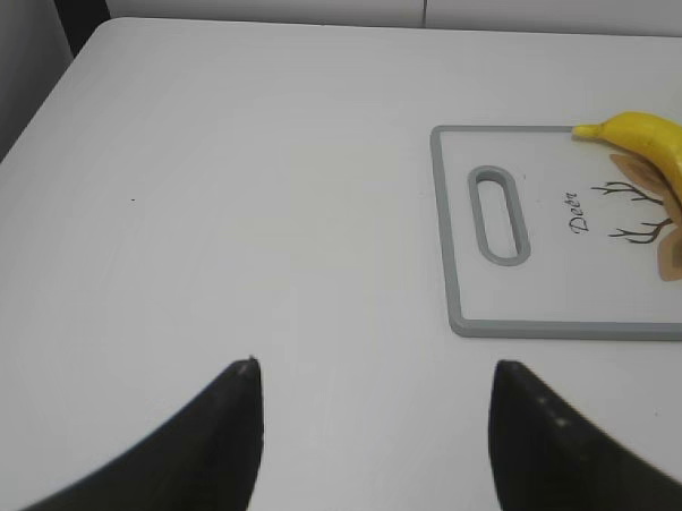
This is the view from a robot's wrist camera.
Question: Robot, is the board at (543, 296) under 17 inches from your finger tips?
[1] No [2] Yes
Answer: 2

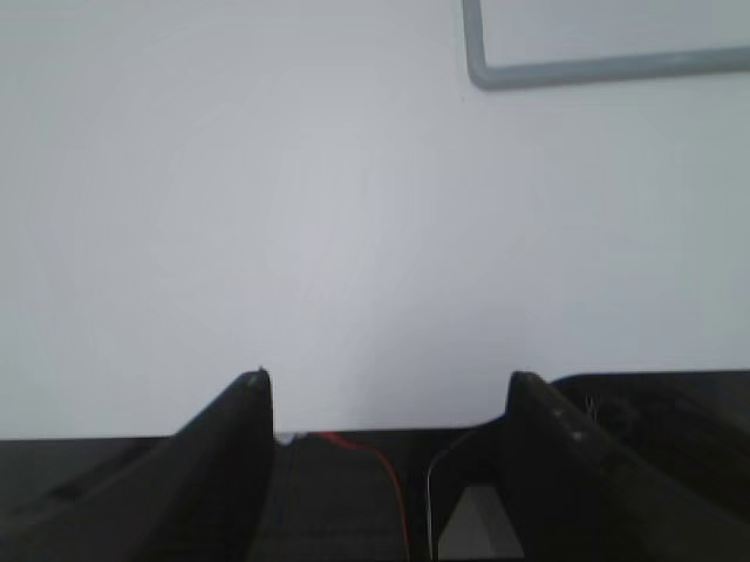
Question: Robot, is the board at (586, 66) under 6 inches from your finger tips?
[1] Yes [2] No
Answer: 2

